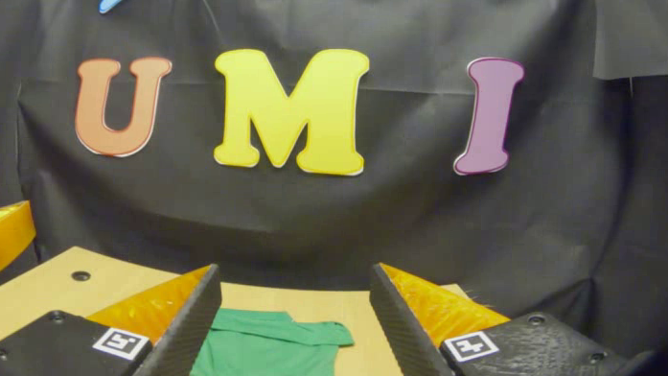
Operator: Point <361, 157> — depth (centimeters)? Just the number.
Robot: 62.0
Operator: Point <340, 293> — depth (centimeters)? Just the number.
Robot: 69.9
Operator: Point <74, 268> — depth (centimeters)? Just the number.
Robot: 57.4
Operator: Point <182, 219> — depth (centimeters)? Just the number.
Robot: 67.5
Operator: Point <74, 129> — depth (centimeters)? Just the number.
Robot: 62.2
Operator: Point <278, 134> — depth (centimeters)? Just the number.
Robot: 62.0
